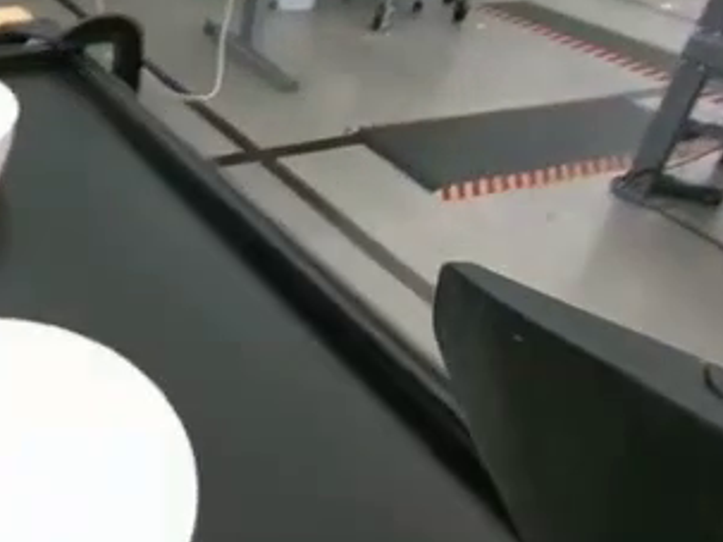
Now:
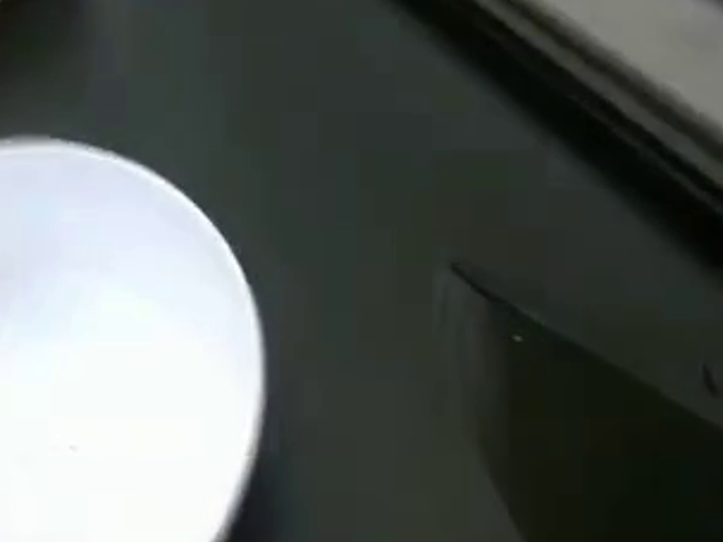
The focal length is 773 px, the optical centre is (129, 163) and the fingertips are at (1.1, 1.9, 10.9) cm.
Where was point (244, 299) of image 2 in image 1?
[176, 424]
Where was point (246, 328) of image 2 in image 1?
[180, 445]
